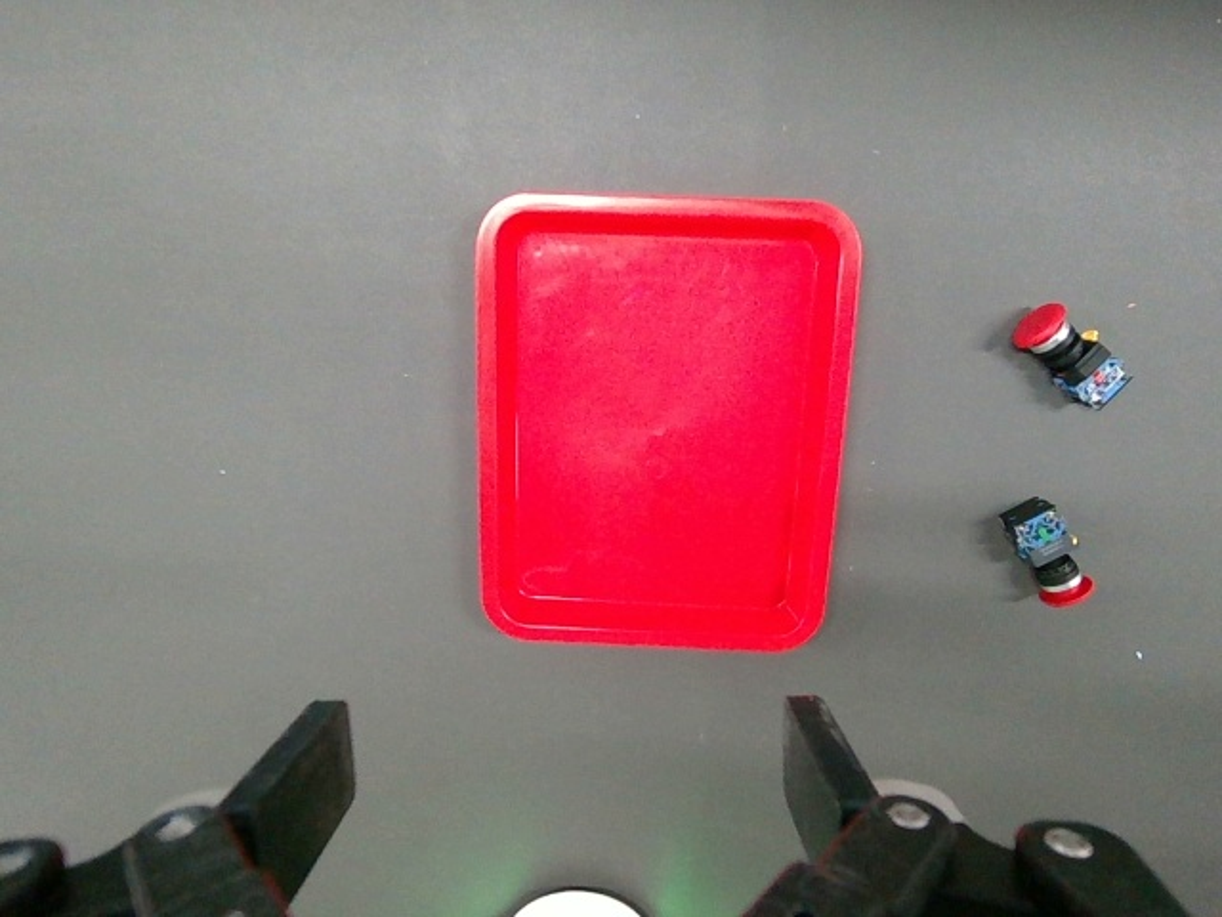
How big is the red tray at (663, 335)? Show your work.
True size ≈ 32.8 cm
Opposite edges: (659, 645), (669, 200)
Apparent size = √((669 - 659)² + (645 - 200)²) = 445 px
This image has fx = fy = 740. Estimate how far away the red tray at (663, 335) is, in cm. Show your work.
Distance from the camera = focal length · true size / apparent size = 740 · 32.8 / 445 = 54.5 cm
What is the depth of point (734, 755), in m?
0.625
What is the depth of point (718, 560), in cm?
58.3
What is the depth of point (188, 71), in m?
0.514
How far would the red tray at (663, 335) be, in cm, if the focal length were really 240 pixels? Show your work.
Distance from the camera = focal length · true size / apparent size = 240 · 32.8 / 445 = 17.7 cm
